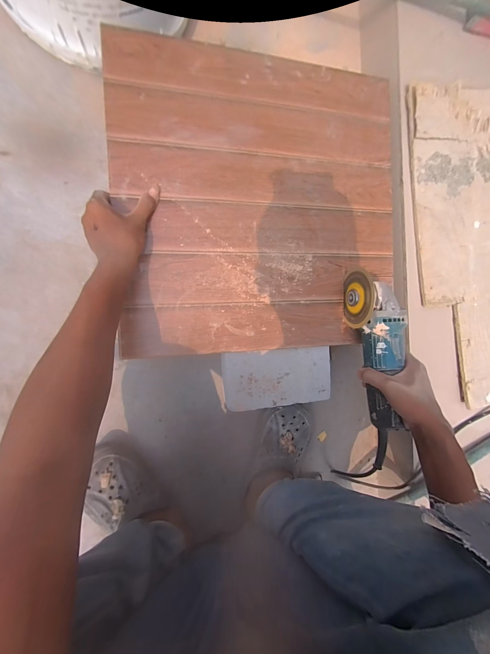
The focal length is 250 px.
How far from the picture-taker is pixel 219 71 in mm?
413

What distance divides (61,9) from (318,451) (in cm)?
86.6

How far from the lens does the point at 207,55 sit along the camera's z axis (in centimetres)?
41.1

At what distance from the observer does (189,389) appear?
49.2 cm

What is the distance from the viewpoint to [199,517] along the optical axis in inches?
19.04

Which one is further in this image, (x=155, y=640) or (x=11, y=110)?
(x=11, y=110)

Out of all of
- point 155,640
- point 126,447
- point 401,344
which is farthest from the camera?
point 126,447

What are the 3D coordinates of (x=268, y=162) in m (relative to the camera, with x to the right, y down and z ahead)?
(0.040, -0.282, 0.434)

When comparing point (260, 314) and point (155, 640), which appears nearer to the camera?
point (155, 640)

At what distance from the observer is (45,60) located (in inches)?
17.23

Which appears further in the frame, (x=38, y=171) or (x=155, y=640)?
(x=38, y=171)

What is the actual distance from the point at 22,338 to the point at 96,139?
369 mm

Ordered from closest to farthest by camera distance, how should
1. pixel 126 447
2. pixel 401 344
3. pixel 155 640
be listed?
pixel 155 640 < pixel 401 344 < pixel 126 447

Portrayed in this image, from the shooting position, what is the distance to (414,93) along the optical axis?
45.3 centimetres

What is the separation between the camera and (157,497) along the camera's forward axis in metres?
0.438

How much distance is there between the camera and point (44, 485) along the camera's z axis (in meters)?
0.198

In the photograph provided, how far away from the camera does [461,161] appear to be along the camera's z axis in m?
0.489

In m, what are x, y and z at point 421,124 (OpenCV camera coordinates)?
(0.317, -0.363, 0.454)

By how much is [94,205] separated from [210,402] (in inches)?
14.94

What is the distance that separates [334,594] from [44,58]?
0.864 meters

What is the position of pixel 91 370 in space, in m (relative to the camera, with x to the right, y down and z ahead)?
(-0.162, 0.046, 0.268)

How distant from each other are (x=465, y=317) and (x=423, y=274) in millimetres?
127

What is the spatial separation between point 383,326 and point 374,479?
41.2 cm
